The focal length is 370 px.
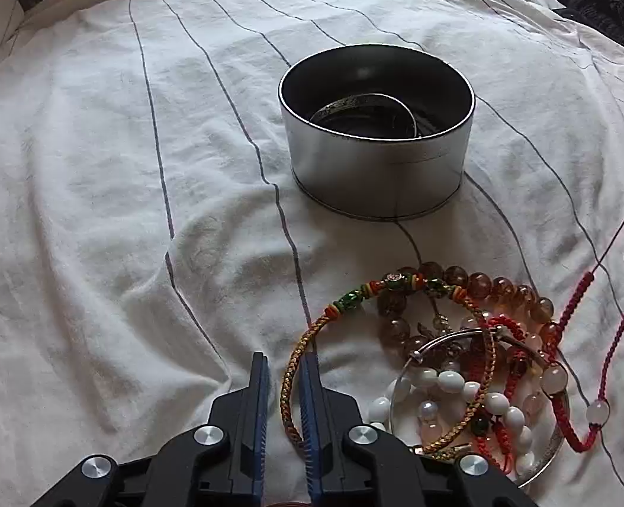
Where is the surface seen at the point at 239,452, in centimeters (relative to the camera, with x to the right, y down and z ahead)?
(-1.6, 4.5, 7.3)

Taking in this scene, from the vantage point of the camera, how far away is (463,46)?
27.3 centimetres

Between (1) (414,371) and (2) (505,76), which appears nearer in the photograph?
(1) (414,371)

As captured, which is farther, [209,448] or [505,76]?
[505,76]

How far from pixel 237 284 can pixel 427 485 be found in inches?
3.97

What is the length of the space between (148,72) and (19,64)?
0.324 metres

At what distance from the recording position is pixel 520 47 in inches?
11.19

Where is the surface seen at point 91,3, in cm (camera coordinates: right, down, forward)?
(-38.5, -46.9, 46.0)

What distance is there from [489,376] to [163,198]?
16.4cm

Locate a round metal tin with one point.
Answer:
[378,136]

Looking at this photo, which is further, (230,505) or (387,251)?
(387,251)

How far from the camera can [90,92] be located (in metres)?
0.238

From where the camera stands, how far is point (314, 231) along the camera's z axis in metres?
0.159

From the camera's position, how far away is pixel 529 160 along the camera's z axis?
0.185 metres

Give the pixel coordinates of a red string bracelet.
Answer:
(605,361)

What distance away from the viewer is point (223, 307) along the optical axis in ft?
0.442

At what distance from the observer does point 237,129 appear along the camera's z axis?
0.679ft

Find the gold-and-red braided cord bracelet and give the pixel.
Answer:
[289, 402]

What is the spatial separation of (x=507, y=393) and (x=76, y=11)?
779mm

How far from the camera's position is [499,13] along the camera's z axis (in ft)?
1.391
